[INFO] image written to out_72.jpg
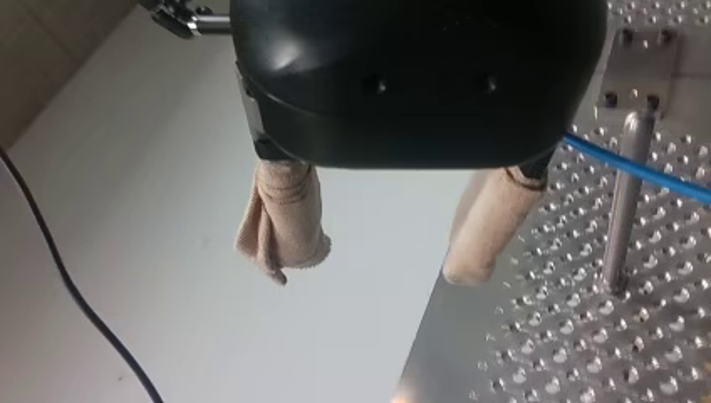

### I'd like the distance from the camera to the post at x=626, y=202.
10.3 inches

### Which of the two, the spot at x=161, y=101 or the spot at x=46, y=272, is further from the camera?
The spot at x=161, y=101

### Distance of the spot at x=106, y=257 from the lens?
58.2 inches

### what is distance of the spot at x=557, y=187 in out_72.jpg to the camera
15.5 inches

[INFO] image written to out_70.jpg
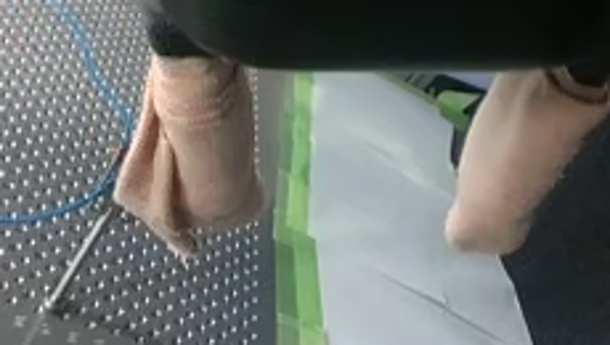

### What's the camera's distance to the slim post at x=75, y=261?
24.3 inches

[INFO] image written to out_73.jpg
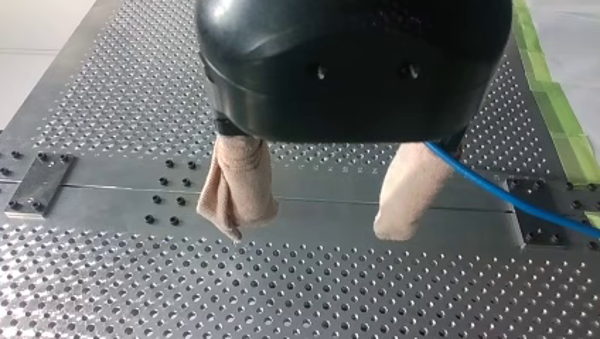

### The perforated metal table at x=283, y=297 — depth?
18.4 inches

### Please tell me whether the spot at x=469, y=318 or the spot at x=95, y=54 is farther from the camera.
The spot at x=95, y=54

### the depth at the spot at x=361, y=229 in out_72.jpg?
50.2 inches

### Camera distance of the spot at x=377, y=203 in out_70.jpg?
38.7 inches

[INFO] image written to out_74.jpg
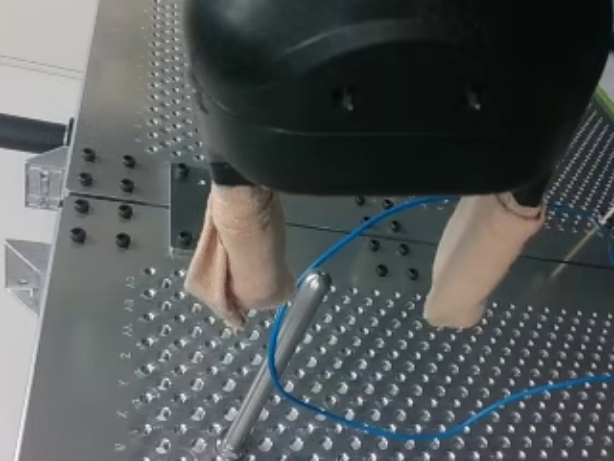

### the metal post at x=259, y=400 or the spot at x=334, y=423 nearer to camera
The metal post at x=259, y=400

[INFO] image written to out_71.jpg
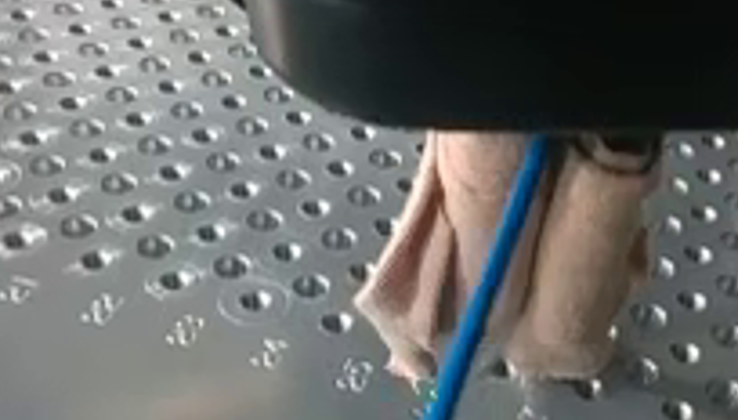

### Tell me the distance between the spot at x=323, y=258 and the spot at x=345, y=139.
2.2 inches

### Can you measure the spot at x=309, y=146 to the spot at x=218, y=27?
2.9 inches

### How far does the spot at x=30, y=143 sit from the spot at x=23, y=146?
0.2 inches

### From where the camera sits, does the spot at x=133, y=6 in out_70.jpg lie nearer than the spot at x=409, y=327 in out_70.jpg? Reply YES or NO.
NO

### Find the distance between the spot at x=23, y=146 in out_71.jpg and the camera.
12.1 inches

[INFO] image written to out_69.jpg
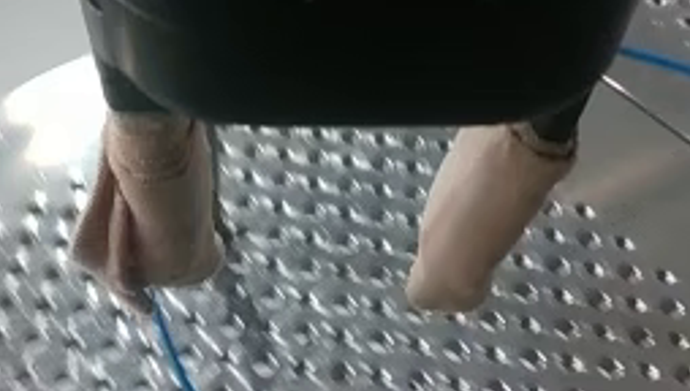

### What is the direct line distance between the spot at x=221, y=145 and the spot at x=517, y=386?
6.2 inches

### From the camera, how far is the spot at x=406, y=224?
13.7 inches

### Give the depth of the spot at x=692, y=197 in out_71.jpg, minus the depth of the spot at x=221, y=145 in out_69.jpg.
-2.1 inches

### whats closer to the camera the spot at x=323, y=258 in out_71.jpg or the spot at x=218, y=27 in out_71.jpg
The spot at x=323, y=258 in out_71.jpg

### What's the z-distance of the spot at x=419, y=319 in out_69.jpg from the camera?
12.7 inches

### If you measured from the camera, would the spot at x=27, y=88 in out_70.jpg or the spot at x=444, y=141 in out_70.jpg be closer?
The spot at x=27, y=88 in out_70.jpg

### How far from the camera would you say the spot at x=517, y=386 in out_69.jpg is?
12.1 inches

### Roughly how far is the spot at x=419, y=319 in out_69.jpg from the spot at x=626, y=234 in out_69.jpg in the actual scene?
3.9 inches

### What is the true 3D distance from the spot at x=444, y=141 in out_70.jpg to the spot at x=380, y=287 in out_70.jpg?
15.8 inches

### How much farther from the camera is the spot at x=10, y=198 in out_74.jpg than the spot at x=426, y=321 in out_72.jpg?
4.1 inches

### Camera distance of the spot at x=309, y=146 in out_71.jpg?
12.7 inches

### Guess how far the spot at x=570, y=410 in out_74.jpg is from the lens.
18.1 inches

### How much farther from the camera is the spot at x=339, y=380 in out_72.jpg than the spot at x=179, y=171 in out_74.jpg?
23.4 inches

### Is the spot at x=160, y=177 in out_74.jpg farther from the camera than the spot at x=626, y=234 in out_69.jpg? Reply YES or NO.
YES

